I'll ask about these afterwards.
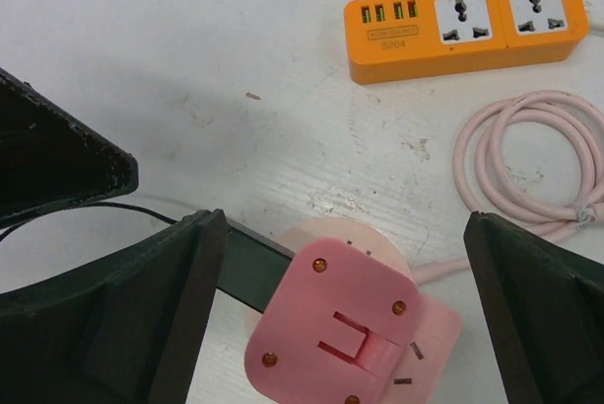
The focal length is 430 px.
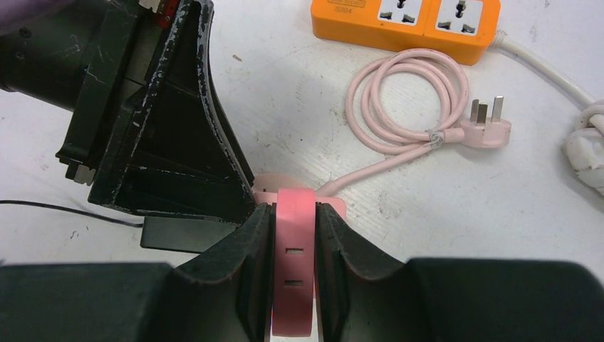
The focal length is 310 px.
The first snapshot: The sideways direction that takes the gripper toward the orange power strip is right.
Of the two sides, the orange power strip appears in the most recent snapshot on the right.
